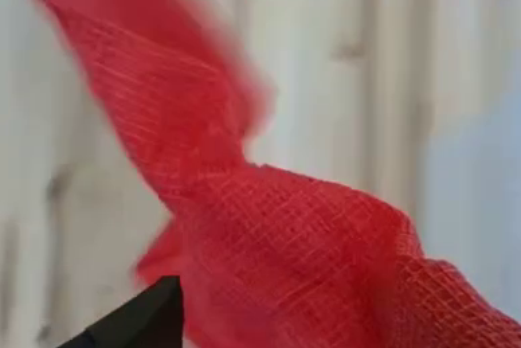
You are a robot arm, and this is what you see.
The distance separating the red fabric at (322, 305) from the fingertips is 1.0cm.
